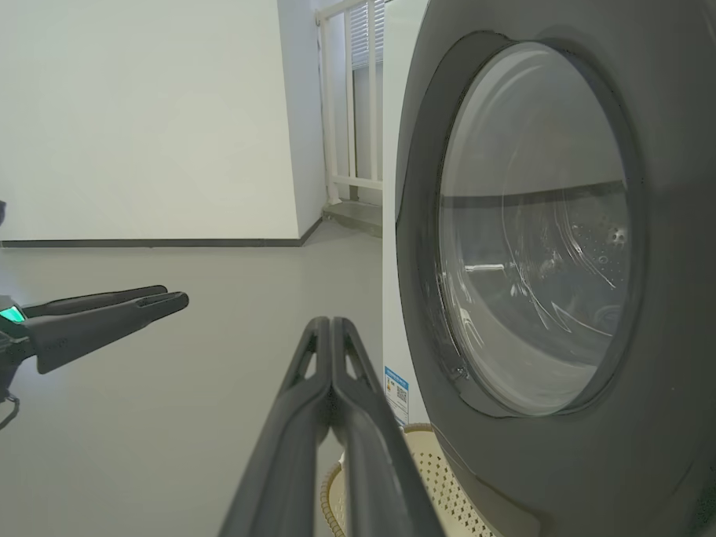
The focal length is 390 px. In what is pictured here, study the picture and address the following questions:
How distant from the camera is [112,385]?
80.7 centimetres

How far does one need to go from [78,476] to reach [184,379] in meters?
0.270

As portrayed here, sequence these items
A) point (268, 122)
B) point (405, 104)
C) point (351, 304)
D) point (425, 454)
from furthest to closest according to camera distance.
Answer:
point (268, 122) > point (351, 304) > point (425, 454) > point (405, 104)

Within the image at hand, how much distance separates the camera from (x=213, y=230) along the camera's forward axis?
1.601 m

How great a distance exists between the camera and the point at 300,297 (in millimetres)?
1208

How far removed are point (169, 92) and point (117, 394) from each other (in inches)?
46.65

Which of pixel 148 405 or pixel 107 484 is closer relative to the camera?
pixel 107 484

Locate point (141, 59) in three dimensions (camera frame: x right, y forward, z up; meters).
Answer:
(-0.827, 1.387, 0.806)

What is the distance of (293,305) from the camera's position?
3.831ft

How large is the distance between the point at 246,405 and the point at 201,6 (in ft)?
4.506

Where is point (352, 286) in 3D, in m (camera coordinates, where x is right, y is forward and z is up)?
(-0.017, 1.277, -0.060)

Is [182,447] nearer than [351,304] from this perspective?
Yes

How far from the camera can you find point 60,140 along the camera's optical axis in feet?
4.951

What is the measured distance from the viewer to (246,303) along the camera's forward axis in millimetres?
1180

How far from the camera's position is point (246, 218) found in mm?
1594

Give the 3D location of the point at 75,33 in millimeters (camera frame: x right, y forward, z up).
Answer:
(-1089, 1355, 915)

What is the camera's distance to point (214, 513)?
559mm

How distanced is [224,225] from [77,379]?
0.893 m

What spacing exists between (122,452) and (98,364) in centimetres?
33.3

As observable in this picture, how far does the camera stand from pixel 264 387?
815 millimetres

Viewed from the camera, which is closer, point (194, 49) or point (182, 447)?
point (182, 447)

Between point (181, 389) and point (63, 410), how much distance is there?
0.238m

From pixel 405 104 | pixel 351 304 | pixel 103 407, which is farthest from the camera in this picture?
pixel 351 304
